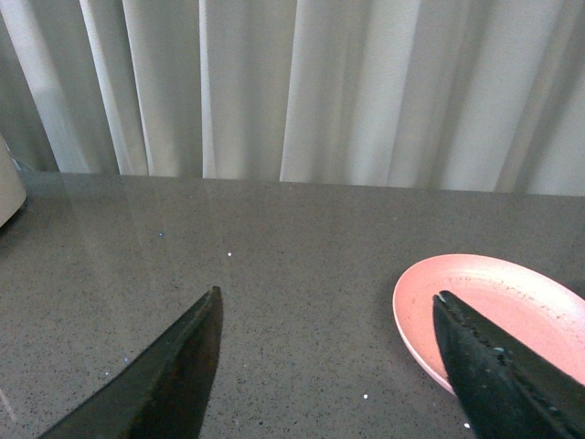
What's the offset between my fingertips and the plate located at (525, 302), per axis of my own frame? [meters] 0.274 m right, 0.231 m down, 0.254 m forward
